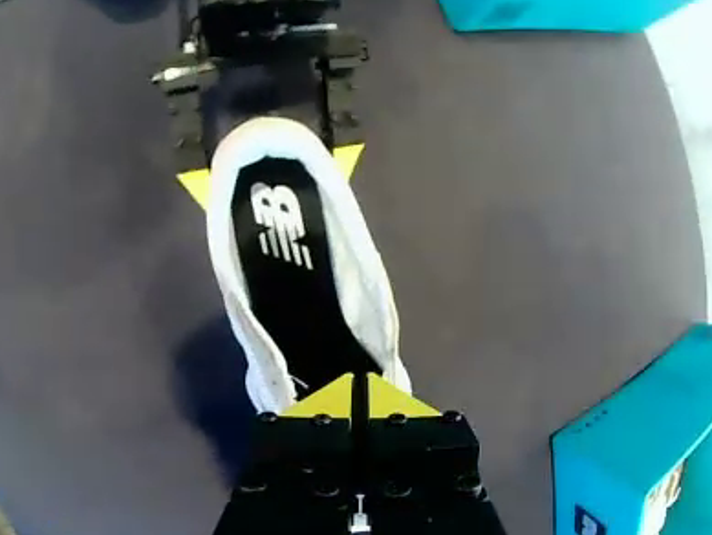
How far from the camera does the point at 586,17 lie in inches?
10.96

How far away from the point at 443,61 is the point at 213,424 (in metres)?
0.360

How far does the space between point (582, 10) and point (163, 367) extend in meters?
0.489

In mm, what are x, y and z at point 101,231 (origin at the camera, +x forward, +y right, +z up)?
(253, -198, 24)

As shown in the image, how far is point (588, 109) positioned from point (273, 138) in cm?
34.0

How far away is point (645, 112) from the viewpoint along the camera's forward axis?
344 mm

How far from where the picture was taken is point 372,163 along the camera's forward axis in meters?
0.288

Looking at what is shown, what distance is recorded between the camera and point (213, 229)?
18.8cm

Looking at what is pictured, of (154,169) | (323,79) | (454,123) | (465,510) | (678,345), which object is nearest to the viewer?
(465,510)

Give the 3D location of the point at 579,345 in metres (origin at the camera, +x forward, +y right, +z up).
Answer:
(0.337, 0.223, -0.083)

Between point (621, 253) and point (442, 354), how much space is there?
0.230 m

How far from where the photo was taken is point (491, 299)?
0.314m

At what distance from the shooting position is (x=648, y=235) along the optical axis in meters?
0.351

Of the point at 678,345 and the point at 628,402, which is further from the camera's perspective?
the point at 678,345

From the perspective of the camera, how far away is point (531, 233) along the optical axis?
31.8 cm

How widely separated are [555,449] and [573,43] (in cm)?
43.7

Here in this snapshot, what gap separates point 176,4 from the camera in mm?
247

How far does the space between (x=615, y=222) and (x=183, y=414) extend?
0.448 m

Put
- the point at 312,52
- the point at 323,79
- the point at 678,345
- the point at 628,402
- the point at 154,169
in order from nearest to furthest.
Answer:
the point at 312,52 → the point at 323,79 → the point at 154,169 → the point at 628,402 → the point at 678,345

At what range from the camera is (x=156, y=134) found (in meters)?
0.256

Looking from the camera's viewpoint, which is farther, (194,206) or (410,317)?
(410,317)

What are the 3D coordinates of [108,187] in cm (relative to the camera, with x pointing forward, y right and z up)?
(25.1, -19.3, 5.8)
